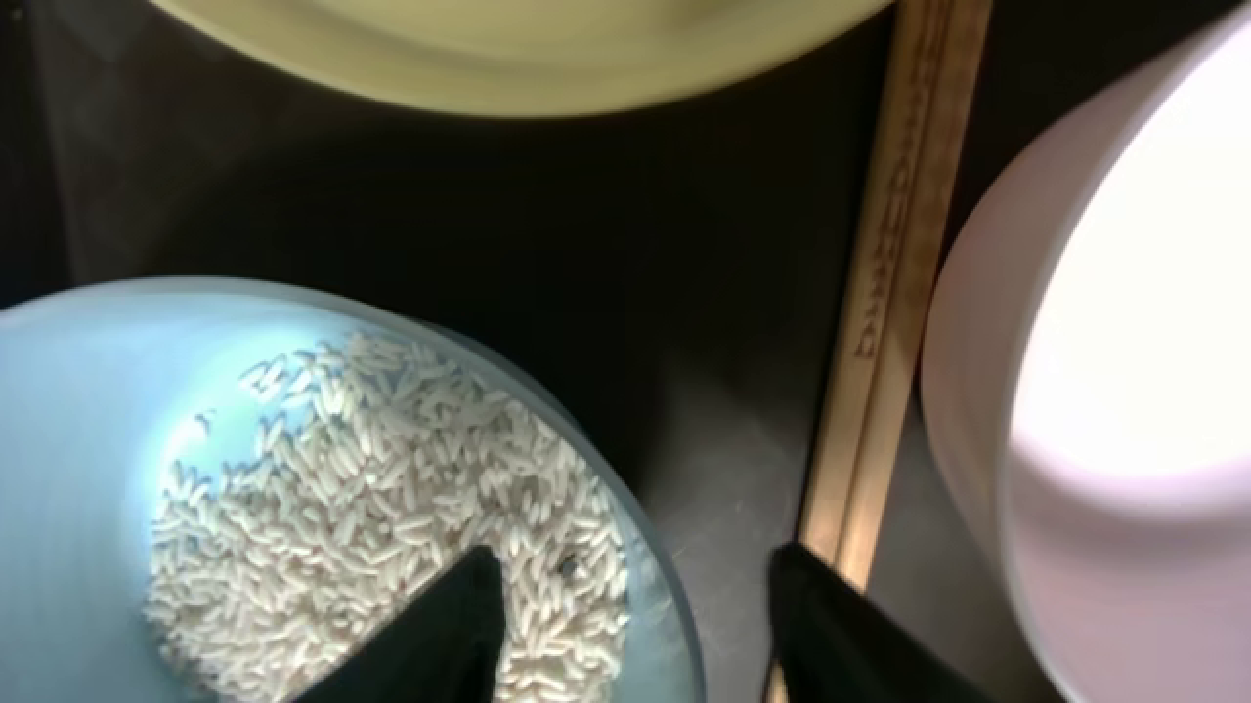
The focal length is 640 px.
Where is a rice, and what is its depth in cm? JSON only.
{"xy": [405, 469], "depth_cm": 11.2}
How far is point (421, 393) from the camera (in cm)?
11.0
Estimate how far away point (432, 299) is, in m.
0.119
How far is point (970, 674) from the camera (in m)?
0.140
